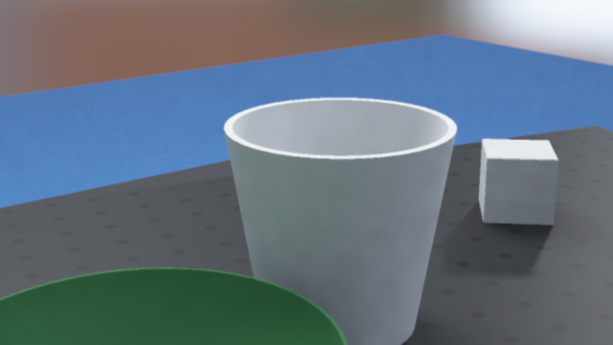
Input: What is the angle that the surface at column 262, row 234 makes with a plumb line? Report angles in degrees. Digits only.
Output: 9
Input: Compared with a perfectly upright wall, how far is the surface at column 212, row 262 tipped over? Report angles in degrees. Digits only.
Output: 90
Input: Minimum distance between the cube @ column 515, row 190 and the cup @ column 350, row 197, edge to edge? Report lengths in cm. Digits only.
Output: 10.0
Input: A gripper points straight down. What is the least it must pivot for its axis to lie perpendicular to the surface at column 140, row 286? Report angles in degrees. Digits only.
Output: 70
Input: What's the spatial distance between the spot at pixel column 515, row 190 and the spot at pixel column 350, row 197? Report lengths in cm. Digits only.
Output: 18.7
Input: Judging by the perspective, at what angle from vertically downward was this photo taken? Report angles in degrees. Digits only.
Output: 72
